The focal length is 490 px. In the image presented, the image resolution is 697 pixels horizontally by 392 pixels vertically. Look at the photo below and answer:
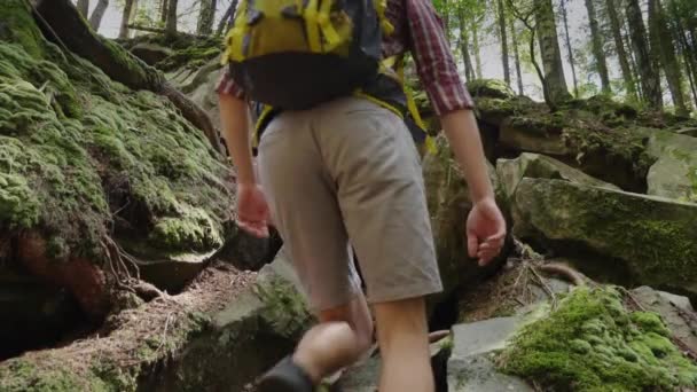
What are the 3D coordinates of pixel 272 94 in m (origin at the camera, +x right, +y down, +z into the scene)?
(-0.22, -0.30, 1.45)

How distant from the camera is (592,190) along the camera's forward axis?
13.1 ft

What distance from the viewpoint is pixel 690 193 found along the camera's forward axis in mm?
6426

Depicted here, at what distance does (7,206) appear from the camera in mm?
2170

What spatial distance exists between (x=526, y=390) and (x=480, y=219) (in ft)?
3.84

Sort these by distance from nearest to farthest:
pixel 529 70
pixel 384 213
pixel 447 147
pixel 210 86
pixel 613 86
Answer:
pixel 384 213 → pixel 447 147 → pixel 210 86 → pixel 613 86 → pixel 529 70

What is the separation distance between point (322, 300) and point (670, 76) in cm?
1660

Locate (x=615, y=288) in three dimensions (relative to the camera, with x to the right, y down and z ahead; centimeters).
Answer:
(175, 61, 323)

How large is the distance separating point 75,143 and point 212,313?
4.25 ft

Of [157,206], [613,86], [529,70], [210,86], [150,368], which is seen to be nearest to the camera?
[150,368]

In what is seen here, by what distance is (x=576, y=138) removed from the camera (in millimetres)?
8469

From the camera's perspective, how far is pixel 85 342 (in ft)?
8.08

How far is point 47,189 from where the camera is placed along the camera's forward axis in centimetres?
246

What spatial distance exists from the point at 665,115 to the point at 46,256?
1156 cm

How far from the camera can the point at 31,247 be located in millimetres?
2295

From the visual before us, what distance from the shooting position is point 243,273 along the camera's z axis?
145 inches

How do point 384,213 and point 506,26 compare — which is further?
point 506,26

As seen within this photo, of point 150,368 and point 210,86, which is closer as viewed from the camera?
point 150,368

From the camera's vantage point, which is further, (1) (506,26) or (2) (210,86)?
(1) (506,26)

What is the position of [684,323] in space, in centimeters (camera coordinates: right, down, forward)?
(212, 80, 309)

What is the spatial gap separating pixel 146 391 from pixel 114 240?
876 mm

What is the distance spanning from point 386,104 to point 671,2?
16756mm

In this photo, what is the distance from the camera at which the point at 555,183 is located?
4.11 m
